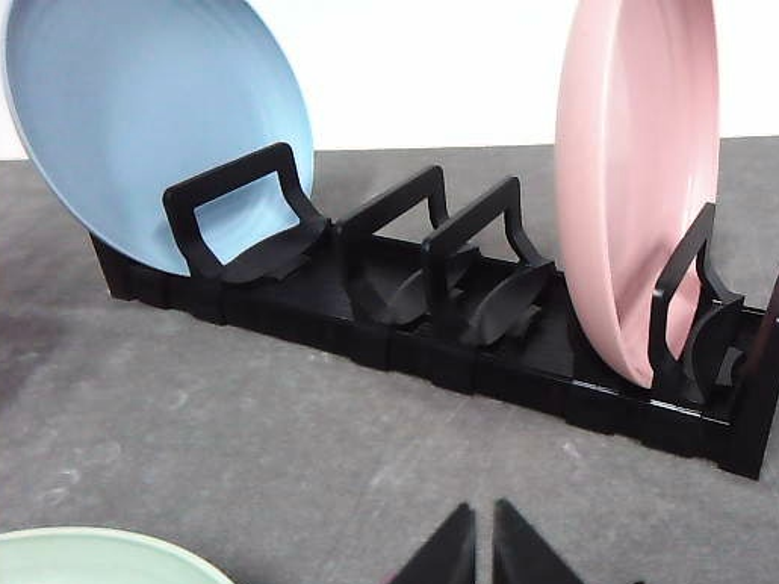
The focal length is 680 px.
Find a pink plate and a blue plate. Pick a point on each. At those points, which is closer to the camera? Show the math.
Pink plate: at (639, 86), depth ≈ 32.6 cm
Blue plate: at (138, 94), depth ≈ 41.5 cm
Compare the depths: 32.6 < 41.5
Closer: pink plate
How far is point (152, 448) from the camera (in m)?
0.320
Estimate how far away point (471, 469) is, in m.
0.305
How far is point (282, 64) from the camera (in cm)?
47.7
